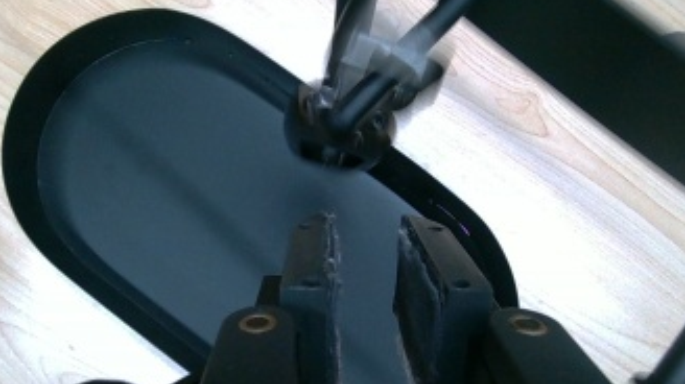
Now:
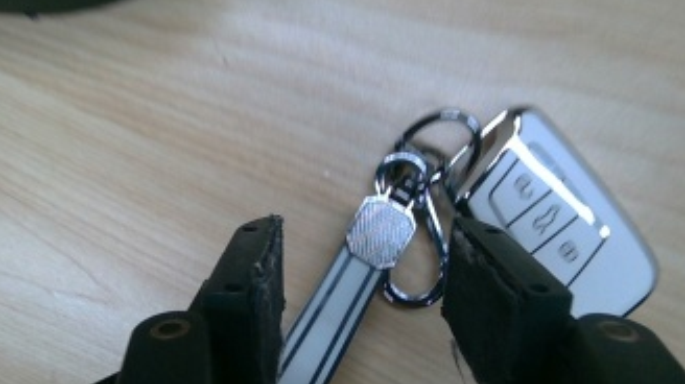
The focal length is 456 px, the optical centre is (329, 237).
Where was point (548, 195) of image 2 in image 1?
out of view
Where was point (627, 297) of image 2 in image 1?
out of view
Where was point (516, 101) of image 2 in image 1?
out of view
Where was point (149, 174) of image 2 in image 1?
out of view
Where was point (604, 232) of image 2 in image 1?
out of view
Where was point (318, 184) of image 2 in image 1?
out of view
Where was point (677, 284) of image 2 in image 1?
out of view
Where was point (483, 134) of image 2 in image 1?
out of view
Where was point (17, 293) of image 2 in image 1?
out of view
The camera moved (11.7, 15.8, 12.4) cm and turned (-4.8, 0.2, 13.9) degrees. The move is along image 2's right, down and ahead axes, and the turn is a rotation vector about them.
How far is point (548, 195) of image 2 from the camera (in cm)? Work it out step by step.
In image 1: out of view, so can't triangulate
Estimated depth ≈ 12.5 cm
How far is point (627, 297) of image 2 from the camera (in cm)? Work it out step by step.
In image 1: out of view, so can't triangulate
Estimated depth ≈ 12.7 cm
